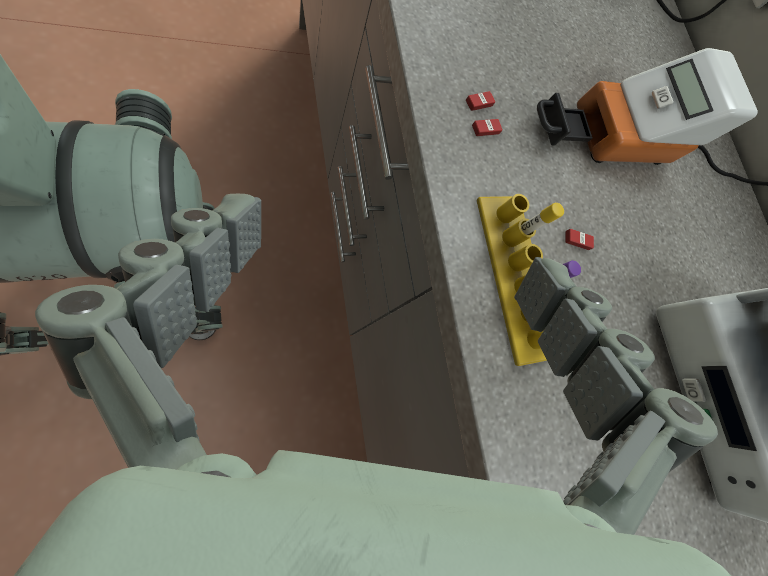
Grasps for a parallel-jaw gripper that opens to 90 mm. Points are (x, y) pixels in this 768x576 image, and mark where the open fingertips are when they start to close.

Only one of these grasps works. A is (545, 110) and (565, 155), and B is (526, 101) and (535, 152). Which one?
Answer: B

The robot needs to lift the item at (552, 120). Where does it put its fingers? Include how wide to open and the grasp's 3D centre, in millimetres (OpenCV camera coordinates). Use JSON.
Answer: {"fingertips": [[530, 99], [548, 156]], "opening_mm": 88, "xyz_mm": [210, -216, 461]}

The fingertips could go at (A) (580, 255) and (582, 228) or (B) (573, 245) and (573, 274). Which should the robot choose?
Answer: A

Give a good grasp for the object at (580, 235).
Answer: [[577, 227], [577, 254]]

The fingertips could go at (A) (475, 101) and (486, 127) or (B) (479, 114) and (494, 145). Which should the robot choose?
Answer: B

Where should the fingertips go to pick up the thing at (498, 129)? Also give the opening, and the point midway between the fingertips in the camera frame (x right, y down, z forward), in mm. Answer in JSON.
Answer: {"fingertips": [[480, 116], [491, 143]], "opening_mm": 39, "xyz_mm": [132, -205, 443]}

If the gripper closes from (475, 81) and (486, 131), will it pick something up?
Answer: No

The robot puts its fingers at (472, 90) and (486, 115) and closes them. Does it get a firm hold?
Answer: Yes

